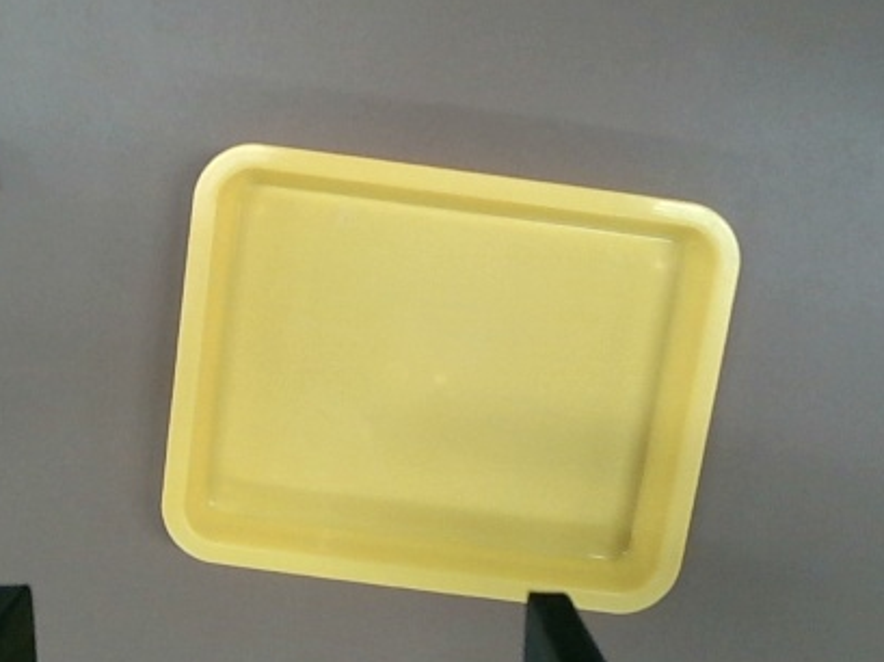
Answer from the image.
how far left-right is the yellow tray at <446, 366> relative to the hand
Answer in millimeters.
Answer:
right by 80 mm
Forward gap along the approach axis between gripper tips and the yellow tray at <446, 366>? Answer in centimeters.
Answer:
about 37.8 cm
